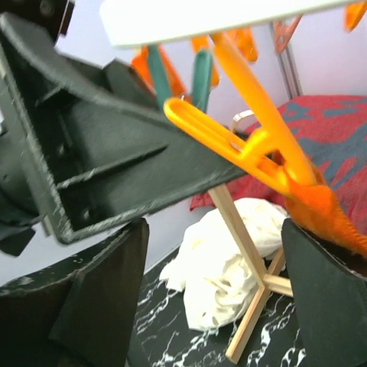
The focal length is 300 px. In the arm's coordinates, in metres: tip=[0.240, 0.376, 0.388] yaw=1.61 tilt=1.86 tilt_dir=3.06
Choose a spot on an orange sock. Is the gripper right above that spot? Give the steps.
Orange sock: pixel (342, 225)
Where the gripper would land: (211, 225)
Offset right in the image ~ 0.054 m
Offset up in the image ~ -0.033 m
Image right, in the arm's axes = (cos(yaw), sin(yaw)) = (cos(1.61), sin(1.61)) = (-0.039, 0.999)
Image up, in the arm's axes = (-sin(yaw), cos(yaw)) = (-0.999, -0.039)
Move = offset right * image right + offset up * image up = 0.054 * (-0.039, 0.999) + (-0.033) * (-0.999, -0.039) = (0.031, 0.055) m
Target = tip + move = (0.240, 0.376) + (0.031, 0.055) = (0.271, 0.431) m
Distance to move = sqrt(0.031**2 + 0.055**2) = 0.063 m
Lined up (within 0.02 m)? 0.063 >= 0.02, so no
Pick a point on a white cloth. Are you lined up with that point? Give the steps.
White cloth: pixel (212, 268)
Where the gripper would land: (211, 225)
Offset right in the image ~ -0.124 m
Offset up in the image ~ 0.259 m, ignoring height (the point only appears below the landing spot because of the viewpoint)
Image right, in the arm's axes = (cos(yaw), sin(yaw)) = (cos(1.61), sin(1.61)) = (-0.039, 0.999)
Image up, in the arm's axes = (-sin(yaw), cos(yaw)) = (-0.999, -0.039)
Move = offset right * image right + offset up * image up = -0.124 * (-0.039, 0.999) + 0.259 * (-0.999, -0.039) = (-0.254, -0.134) m
Target = tip + move = (0.240, 0.376) + (-0.254, -0.134) = (-0.014, 0.242) m
Distance to move = sqrt((-0.254)**2 + (-0.134)**2) = 0.287 m
Lined up (within 0.02 m)? 0.287 >= 0.02, so no
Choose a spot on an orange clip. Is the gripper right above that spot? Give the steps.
Orange clip: pixel (251, 146)
Where the gripper would land: (211, 225)
Offset right in the image ~ 0.033 m
Offset up in the image ~ -0.016 m, ignoring height (the point only appears above the landing spot because of the viewpoint)
Image right, in the arm's axes = (cos(yaw), sin(yaw)) = (cos(1.61), sin(1.61)) = (-0.039, 0.999)
Image up, in the arm's axes = (-sin(yaw), cos(yaw)) = (-0.999, -0.039)
Move = offset right * image right + offset up * image up = 0.033 * (-0.039, 0.999) + (-0.016) * (-0.999, -0.039) = (0.015, 0.034) m
Target = tip + move = (0.240, 0.376) + (0.015, 0.034) = (0.255, 0.410) m
Distance to move = sqrt(0.015**2 + 0.034**2) = 0.037 m
Lined up (within 0.02 m)? 0.037 >= 0.02, so no
